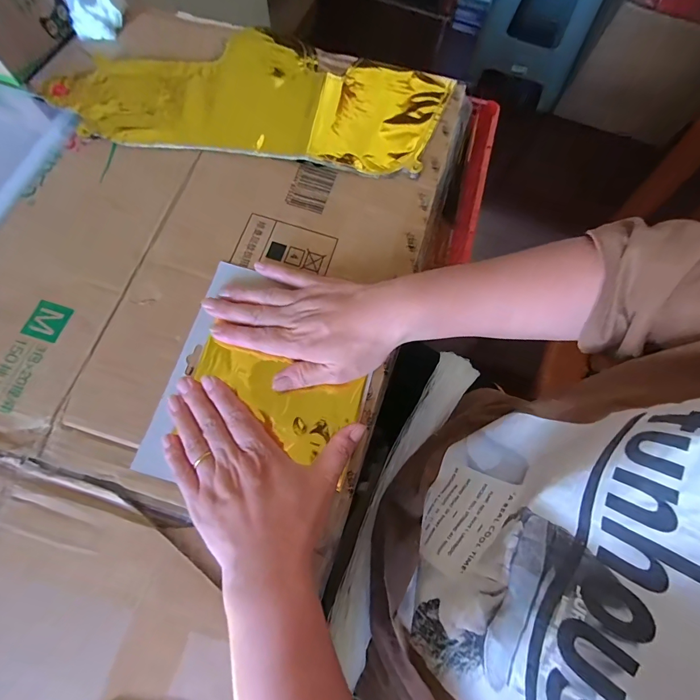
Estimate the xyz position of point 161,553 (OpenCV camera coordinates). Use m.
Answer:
(-0.139, 0.149, 0.272)

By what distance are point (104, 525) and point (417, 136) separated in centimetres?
46.7

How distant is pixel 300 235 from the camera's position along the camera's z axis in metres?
0.364

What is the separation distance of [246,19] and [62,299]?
1.271m

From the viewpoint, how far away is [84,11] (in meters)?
0.423

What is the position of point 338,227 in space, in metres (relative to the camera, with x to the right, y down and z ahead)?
(-0.011, -0.122, 0.370)

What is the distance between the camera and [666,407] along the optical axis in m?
0.207

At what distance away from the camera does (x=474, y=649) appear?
8.10 inches

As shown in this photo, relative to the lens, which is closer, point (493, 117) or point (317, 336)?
point (317, 336)

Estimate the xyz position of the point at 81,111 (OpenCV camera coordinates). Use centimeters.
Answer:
(-28.4, -25.2, 39.1)

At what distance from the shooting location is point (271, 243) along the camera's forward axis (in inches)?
14.19

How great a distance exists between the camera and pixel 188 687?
0.248 meters

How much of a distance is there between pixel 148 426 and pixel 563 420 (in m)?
0.340

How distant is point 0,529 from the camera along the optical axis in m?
0.273

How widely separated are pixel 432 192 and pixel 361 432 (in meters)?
0.264

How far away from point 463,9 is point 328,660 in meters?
2.229

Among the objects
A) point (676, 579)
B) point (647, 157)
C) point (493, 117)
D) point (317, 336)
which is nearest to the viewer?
point (676, 579)

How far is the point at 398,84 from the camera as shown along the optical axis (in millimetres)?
428

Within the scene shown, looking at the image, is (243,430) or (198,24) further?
(198,24)

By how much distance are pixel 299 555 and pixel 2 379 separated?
28.6 cm

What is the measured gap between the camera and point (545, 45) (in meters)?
1.489

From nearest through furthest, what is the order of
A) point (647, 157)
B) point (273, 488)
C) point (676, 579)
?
point (676, 579) < point (273, 488) < point (647, 157)
